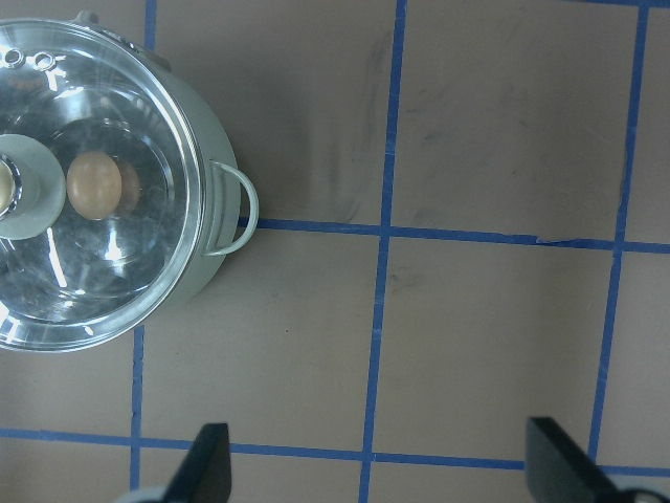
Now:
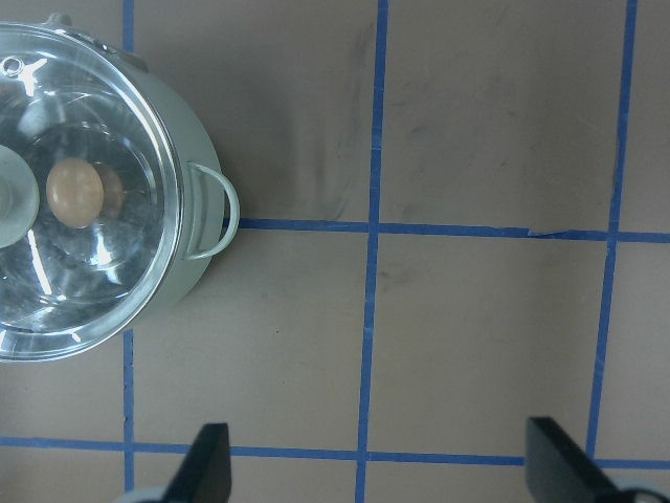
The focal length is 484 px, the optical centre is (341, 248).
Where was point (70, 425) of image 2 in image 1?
[78, 419]
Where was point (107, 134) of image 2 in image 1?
[127, 131]
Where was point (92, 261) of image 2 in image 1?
[107, 256]
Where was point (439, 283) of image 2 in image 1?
[447, 287]
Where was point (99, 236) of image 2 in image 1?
[113, 231]
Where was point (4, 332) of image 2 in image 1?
[18, 322]
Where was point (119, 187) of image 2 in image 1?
[137, 183]
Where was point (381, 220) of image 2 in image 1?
[392, 224]
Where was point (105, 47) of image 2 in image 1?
[132, 45]
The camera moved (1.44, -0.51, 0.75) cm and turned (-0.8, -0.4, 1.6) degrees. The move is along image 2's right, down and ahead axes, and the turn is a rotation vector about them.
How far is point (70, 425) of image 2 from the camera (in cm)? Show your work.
Same point in image 1: (78, 419)
Lens distortion: small
Without the rotation = (78, 419) rotated by (0.8, 0.4, -1.6) degrees = (88, 418)
Disparity in x = 88 - 70 = 18 px
Pixels from centre = 88 - 341 = -253 px
Depth = (focal length · move right - pixels from centre · move ahead) / disparity = (484 · 1.44 - (-253) · 0.75) / 18 = (696.96 - (-189.75)) / 18 = 886.71 / 18 = 49.3 cm
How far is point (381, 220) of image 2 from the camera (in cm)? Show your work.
Same point in image 1: (392, 224)
Lens distortion: small
Without the rotation = (392, 224) rotated by (0.8, 0.4, -1.6) degrees = (395, 216)
Disparity in x = 395 - 381 = 14 px
Pixels from centre = 395 - 341 = 54 px
Depth = (focal length · move right - pixels from centre · move ahead) / disparity = (484 · 1.44 - 54 · 0.75) / 14 = (696.96 - 40.5) / 14 = 656.46 / 14 = 46.9 cm
